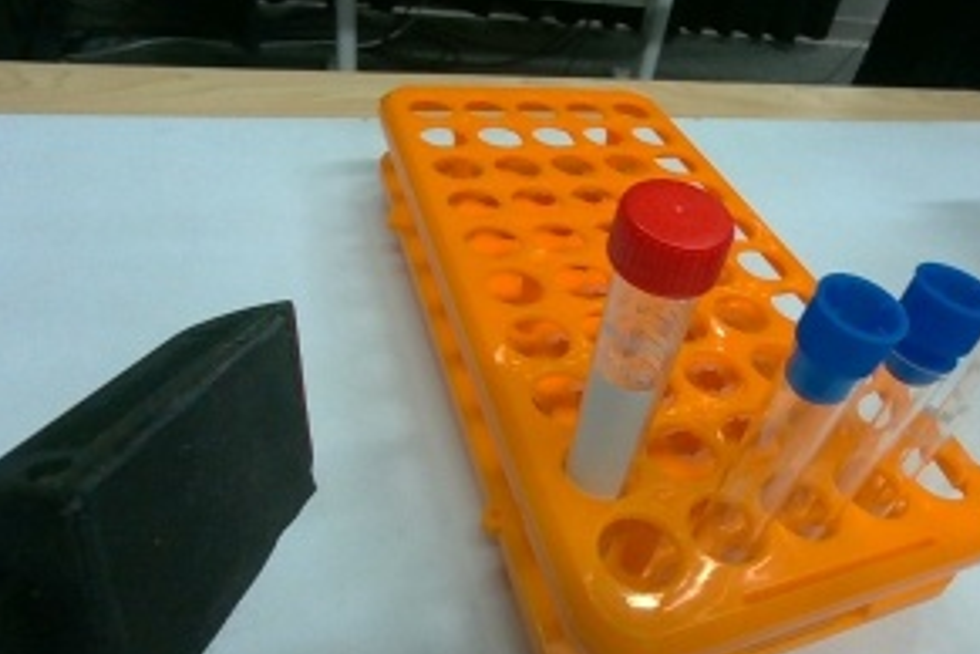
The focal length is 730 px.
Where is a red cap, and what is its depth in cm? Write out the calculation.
Position in the image: (671, 227)
Edge pixels: (613, 220), (722, 256)
Size in the image = √((722 − 613)² + (256 − 220)²) = 115 px
Physical size ≈ 1.9 cm
Depth = focal length × physical size / size in the image = 730 × 1.9 / 115 = 12.1 cm
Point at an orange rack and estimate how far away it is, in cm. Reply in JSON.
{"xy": [513, 160], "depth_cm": 27.6}
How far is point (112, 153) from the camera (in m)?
0.304
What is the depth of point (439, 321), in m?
0.237
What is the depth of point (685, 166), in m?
0.310
